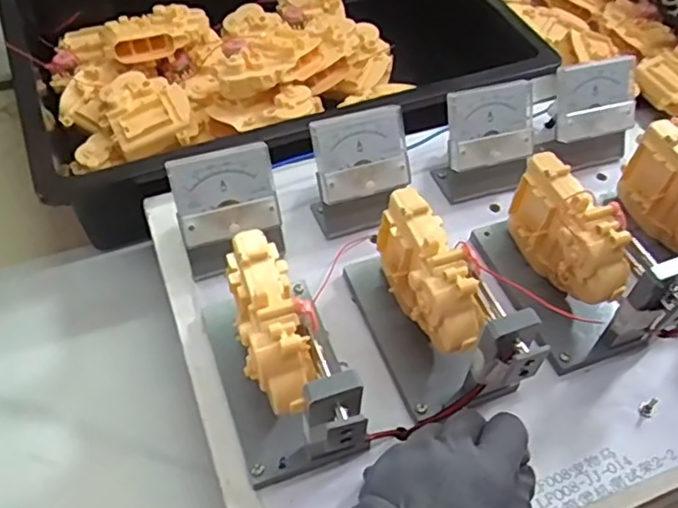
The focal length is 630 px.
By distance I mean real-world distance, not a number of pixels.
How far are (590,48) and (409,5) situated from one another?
205mm

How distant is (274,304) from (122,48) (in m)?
0.373

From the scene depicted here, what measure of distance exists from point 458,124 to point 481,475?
0.831 ft

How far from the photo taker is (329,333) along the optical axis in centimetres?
40.6

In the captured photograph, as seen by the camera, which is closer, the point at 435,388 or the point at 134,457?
the point at 435,388

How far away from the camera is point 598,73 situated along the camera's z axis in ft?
1.553

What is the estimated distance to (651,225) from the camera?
445mm

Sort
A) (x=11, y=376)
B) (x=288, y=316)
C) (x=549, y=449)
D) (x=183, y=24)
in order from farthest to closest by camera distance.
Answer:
(x=183, y=24)
(x=11, y=376)
(x=549, y=449)
(x=288, y=316)

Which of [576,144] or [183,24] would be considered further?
[183,24]

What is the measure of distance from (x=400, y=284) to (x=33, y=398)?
0.275 meters

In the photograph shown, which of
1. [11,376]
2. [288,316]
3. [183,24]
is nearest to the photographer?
[288,316]

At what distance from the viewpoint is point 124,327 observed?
485 mm

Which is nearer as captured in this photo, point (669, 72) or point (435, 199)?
point (435, 199)

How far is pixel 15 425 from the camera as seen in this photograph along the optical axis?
44.2cm

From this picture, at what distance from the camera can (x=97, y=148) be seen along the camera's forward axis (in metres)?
0.540

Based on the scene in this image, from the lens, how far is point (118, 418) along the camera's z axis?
44.5cm

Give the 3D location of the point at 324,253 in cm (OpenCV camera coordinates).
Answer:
(-1.0, 0.0, 45.1)

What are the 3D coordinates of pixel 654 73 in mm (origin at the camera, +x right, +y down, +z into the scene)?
(330, -188, 651)

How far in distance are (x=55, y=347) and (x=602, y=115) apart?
17.60 inches

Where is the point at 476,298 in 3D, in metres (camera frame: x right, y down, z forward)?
(0.077, 0.025, 0.352)

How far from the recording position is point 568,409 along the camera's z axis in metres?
0.378

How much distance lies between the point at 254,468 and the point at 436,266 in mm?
148

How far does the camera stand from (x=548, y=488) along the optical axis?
0.350 metres
